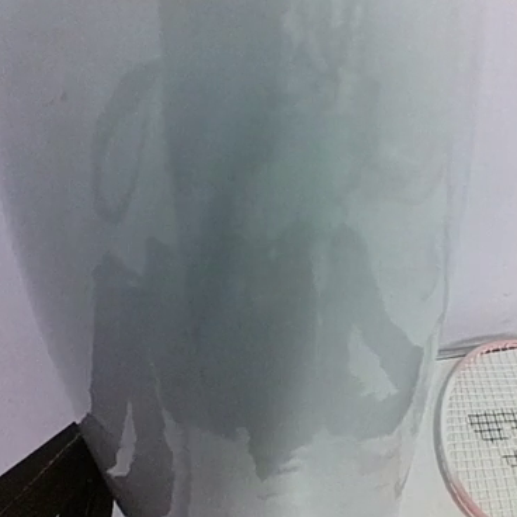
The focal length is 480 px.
Operator: What forward advance puts the fingertips level with the racket at [495, 387] (mm)?
Robot: 220 mm
Operator: How far apart sideways are the gripper tips and the racket at [495, 387], and in what direction (mm)?
Robot: right 157 mm
